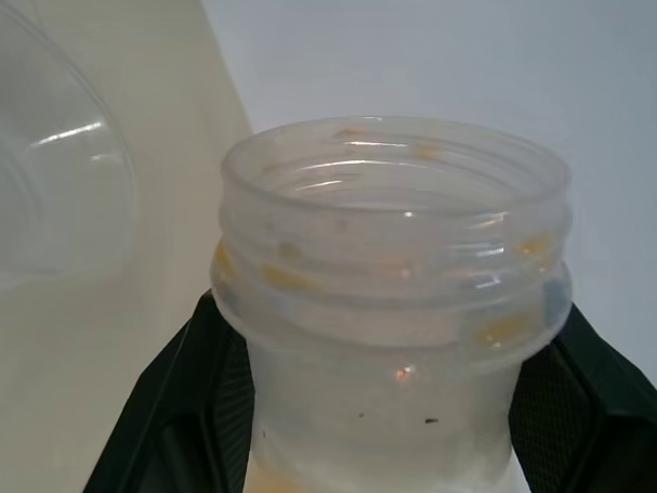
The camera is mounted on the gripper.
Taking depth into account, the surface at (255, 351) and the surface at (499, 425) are 0.046 m apart.
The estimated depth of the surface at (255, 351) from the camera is 0.072 m.
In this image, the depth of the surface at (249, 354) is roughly 0.072 m.
